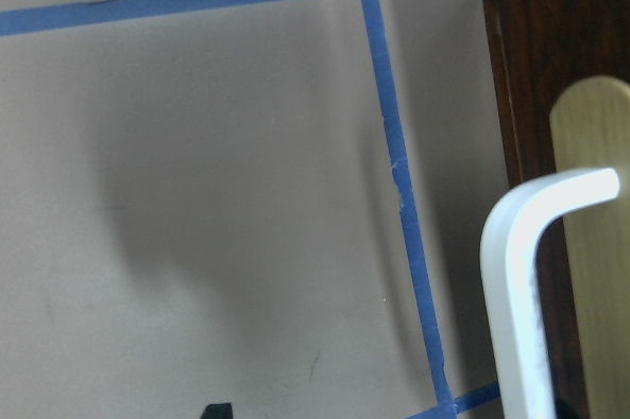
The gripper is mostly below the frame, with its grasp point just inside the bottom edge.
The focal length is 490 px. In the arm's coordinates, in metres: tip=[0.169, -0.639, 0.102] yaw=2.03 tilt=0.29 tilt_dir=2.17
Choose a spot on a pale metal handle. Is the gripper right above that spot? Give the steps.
Pale metal handle: pixel (521, 330)
Spot straight below the gripper: (311, 330)
Offset right in the image ≈ 0.038 m
Offset up in the image ≈ 0.029 m
Image right, in the arm's axes = (cos(yaw), sin(yaw)) = (cos(2.03), sin(2.03)) = (-0.443, 0.896)
Image up, in the arm's axes = (-sin(yaw), cos(yaw)) = (-0.896, -0.443)
Move = offset right × image right + offset up × image up = 0.038 × (-0.443, 0.896) + 0.029 × (-0.896, -0.443) = (-0.043, 0.021) m
Goal = tip + move = (0.169, -0.639) + (-0.043, 0.021) = (0.126, -0.618) m
Length of the move = √((-0.043)² + 0.021²) = 0.048 m
Lined up (within 0.02 m)? 0.048 ≥ 0.02, so no
